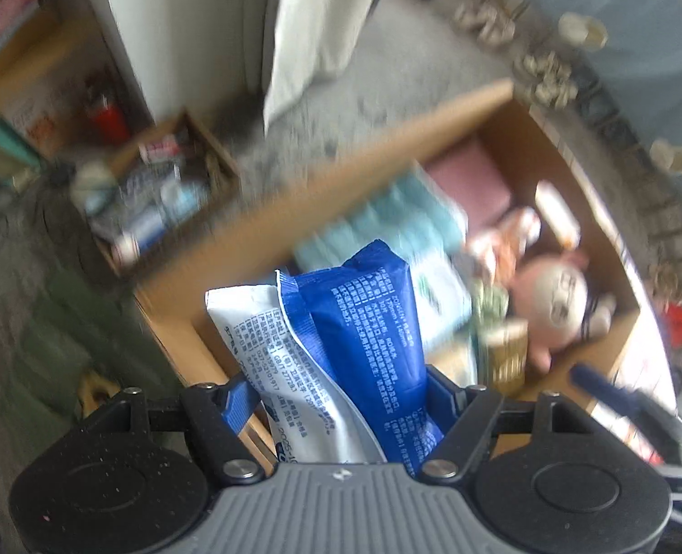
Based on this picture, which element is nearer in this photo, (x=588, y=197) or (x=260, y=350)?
(x=260, y=350)

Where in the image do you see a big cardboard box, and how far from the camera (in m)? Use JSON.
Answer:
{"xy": [320, 200], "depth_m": 0.223}

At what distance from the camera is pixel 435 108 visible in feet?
2.87

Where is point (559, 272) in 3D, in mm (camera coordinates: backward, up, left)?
(-300, 7, -228)

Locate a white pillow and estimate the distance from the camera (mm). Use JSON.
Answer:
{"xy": [311, 42], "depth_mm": 612}

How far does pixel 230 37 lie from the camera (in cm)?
53.5

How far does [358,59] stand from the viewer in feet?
2.77

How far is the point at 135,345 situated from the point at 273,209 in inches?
13.12

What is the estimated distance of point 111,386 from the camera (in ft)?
1.18

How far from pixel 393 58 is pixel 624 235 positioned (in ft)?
3.72

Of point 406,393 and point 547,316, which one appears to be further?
point 547,316

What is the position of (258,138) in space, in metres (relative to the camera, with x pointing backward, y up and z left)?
(-0.738, 0.330, 0.195)

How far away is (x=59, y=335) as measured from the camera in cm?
34.8

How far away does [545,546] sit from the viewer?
0.106 feet

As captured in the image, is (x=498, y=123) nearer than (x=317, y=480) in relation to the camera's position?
No

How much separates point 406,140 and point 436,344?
16.0cm

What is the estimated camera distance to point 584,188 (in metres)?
0.27

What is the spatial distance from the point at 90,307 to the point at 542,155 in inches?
22.90

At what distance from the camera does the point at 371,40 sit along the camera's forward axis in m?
0.87
